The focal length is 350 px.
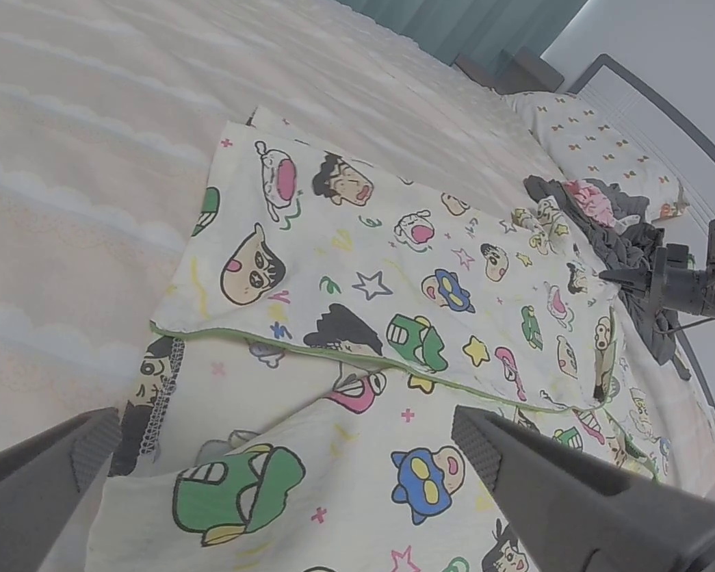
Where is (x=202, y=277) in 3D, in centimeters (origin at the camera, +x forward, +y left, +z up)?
(17.5, 8.1, 0.3)

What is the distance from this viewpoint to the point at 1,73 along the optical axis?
0.486 feet

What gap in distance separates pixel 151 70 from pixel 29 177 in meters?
0.17

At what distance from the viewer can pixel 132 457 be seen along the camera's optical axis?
116mm

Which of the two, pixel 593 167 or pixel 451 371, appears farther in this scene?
pixel 593 167

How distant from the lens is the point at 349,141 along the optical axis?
354 mm

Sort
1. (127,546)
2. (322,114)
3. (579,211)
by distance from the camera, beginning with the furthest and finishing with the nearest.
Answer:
(579,211) > (322,114) > (127,546)

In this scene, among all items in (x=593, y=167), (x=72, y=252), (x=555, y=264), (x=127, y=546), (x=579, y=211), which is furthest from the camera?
(x=593, y=167)

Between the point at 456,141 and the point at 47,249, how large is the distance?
59.4 centimetres

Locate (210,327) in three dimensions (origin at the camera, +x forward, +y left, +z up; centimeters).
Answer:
(15.8, 6.9, -2.1)

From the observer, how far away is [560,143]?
1045 mm

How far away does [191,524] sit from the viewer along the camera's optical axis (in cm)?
10.8

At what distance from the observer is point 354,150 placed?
1.139 ft

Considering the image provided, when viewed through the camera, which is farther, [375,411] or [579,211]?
[579,211]

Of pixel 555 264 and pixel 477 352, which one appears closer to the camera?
pixel 477 352

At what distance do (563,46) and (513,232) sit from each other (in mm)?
1631

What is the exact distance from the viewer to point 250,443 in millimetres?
141

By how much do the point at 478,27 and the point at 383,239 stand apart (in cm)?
168.3

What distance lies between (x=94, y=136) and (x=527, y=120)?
1323mm

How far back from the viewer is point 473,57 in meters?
1.53

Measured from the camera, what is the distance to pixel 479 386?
0.24m

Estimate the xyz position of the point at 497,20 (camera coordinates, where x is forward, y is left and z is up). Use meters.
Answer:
(1.366, -0.712, 1.193)

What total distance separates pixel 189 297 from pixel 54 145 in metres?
0.14
